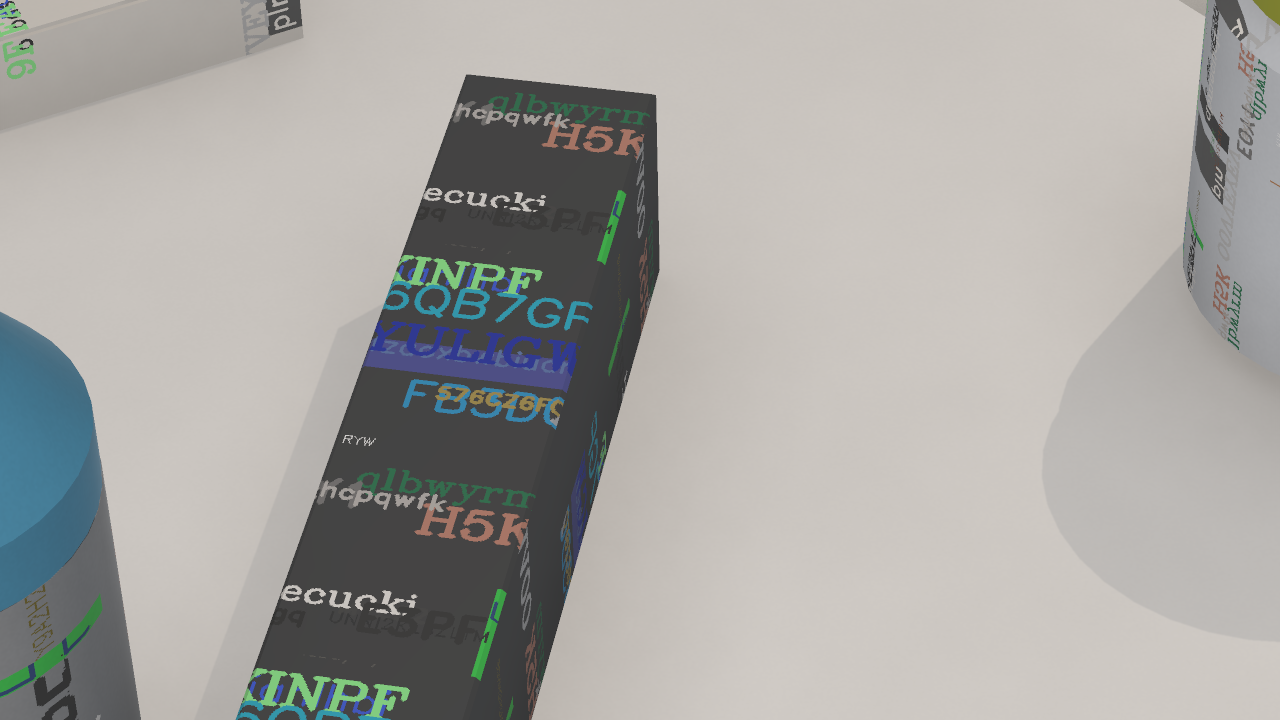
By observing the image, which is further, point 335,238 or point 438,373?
point 335,238

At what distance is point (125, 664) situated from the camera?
2.216 ft

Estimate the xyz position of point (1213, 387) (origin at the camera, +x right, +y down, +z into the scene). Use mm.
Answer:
(112, 5, 779)

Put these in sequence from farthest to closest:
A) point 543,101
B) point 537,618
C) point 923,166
point 923,166 → point 543,101 → point 537,618

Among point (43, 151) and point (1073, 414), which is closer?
point (1073, 414)

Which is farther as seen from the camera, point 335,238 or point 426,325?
point 335,238

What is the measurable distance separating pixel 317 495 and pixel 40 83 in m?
0.181

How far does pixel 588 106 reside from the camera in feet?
2.534

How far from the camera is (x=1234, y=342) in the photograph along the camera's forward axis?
77.8 centimetres

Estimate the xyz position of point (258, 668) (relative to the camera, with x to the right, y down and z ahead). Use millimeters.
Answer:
(-64, 51, 665)

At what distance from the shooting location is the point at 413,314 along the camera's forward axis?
72.9 cm

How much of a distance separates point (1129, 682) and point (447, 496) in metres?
0.130

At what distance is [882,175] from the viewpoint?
2.717 feet

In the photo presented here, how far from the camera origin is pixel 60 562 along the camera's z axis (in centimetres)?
63.7

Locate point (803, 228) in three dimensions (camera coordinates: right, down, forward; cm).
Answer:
(3.3, -2.7, 81.6)

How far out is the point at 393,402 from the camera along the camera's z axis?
0.712 meters

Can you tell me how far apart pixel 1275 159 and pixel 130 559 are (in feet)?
0.745

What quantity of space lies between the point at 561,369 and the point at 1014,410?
10.5 centimetres

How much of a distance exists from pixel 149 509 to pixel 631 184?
11.1 centimetres

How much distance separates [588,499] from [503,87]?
0.085 metres

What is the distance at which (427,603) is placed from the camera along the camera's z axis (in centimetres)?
67.6

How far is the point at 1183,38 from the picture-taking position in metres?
0.860

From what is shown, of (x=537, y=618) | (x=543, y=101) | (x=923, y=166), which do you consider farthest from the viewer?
(x=923, y=166)
